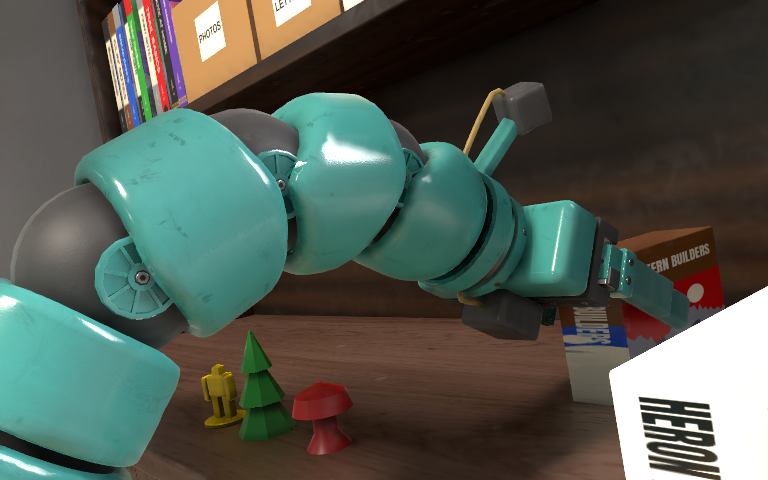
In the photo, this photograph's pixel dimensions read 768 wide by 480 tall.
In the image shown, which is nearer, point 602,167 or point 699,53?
point 699,53

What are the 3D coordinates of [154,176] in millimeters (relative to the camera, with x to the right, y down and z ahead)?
(-82, -23, 240)

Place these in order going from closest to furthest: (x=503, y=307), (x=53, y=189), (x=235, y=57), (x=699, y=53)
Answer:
(x=503, y=307), (x=699, y=53), (x=235, y=57), (x=53, y=189)

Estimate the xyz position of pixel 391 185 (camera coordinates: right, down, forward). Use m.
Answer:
(0.003, -0.024, 0.293)

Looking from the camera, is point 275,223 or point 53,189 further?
point 53,189

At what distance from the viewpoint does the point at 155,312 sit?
24.0 cm

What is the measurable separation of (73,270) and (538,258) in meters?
0.225

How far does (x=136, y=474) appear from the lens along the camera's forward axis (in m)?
0.602

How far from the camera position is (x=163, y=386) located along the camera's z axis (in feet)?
0.806

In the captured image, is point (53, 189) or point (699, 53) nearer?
point (699, 53)

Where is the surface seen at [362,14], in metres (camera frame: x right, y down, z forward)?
(-0.019, -0.199, 0.588)

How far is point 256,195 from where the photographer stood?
253 mm

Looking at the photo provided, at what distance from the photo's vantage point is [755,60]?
551mm

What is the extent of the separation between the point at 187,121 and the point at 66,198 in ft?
0.173

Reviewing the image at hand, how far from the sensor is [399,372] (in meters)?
0.640

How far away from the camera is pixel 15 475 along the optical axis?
0.677 ft

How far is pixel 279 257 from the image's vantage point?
0.878 ft

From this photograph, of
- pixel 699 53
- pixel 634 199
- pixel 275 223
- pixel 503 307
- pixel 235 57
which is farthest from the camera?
pixel 235 57

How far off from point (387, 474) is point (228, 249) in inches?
8.26

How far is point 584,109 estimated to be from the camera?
679 mm

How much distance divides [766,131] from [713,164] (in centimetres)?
5.1

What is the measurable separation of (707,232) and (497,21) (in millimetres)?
292

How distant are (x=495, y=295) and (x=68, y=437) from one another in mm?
233
